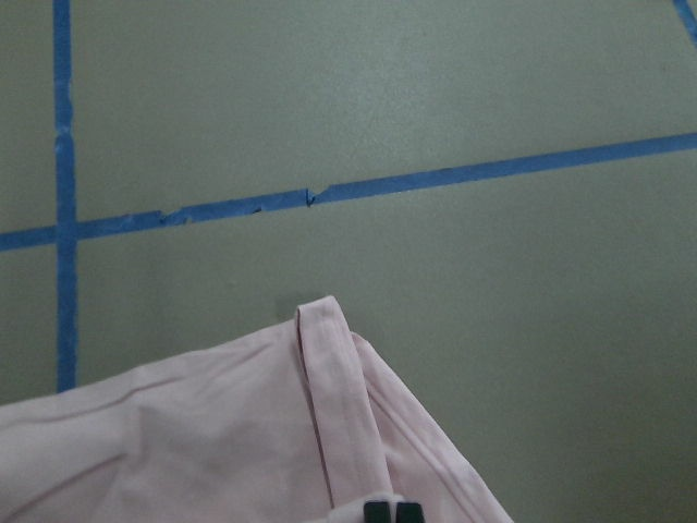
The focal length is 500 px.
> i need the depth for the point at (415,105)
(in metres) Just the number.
0.298
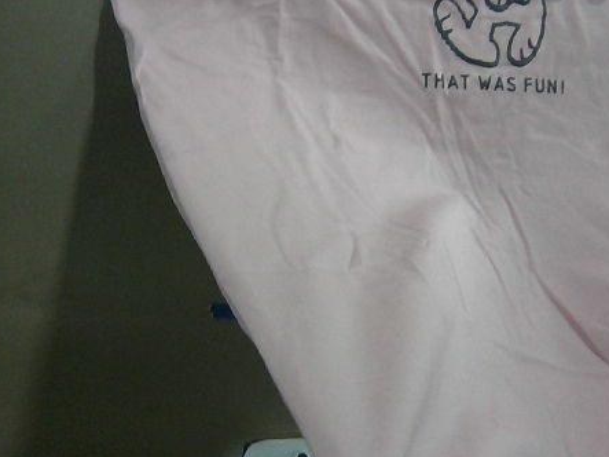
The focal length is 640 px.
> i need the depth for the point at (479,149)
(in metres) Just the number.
0.435
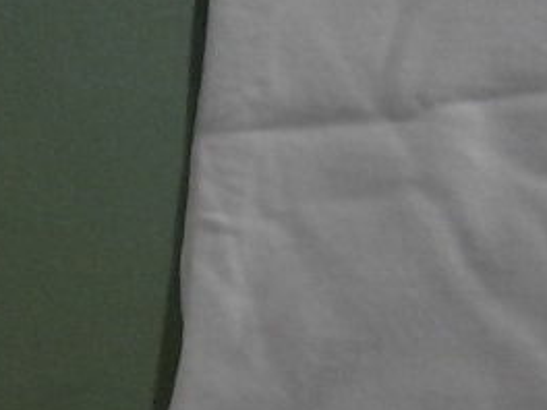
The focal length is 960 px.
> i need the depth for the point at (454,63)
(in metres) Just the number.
0.180
